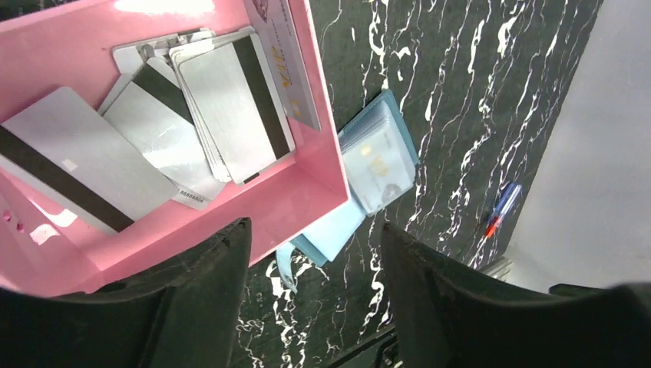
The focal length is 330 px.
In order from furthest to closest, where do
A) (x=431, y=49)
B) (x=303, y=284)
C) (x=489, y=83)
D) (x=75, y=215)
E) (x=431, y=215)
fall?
(x=431, y=215)
(x=489, y=83)
(x=303, y=284)
(x=431, y=49)
(x=75, y=215)

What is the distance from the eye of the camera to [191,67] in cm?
19.4

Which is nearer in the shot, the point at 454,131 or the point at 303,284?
the point at 303,284

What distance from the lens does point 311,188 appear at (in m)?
0.235

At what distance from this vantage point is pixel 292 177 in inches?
9.87

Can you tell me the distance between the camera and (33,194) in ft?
0.592

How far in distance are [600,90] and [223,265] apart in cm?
65.7

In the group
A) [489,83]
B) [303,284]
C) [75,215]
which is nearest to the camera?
[75,215]

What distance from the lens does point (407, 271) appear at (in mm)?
106

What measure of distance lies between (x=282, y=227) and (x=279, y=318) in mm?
184

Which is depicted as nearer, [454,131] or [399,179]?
[399,179]

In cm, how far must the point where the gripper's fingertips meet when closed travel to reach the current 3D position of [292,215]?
7.2

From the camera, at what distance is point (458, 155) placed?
0.423m

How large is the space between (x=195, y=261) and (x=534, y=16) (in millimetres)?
474

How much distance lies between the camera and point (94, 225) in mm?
203

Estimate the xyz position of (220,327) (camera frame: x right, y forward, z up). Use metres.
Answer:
(-0.032, 0.107, -0.046)

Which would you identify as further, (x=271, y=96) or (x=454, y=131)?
(x=454, y=131)

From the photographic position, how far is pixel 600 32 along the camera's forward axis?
49.8cm

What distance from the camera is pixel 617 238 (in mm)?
553

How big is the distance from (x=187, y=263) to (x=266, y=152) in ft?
0.513

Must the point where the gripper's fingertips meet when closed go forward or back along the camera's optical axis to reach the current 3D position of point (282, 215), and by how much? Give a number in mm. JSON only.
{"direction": "forward", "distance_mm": 72}

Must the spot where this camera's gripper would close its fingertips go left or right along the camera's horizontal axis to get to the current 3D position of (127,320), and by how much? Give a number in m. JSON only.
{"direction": "left", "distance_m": 0.030}

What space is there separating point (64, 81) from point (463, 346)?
206 mm

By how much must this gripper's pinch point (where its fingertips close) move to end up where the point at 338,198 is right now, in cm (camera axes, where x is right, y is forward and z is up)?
(1.5, 7.3, 1.0)

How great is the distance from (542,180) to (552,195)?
33mm

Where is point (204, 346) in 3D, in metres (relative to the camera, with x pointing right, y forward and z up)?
(-0.032, 0.092, -0.045)

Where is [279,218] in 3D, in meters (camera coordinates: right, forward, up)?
(-0.027, 0.221, -0.020)
